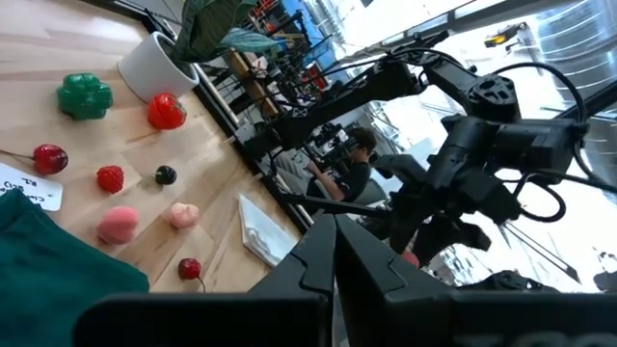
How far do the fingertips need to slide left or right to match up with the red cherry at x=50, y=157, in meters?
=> left 0.224 m
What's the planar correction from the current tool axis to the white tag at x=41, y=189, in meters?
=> left 0.224 m and down 0.038 m
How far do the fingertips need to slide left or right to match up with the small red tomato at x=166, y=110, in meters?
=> left 0.220 m
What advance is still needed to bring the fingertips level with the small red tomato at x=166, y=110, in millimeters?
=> about 359 mm
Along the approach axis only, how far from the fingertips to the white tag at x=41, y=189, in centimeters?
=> about 13.0 cm
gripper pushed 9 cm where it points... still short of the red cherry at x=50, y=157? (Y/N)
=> Y
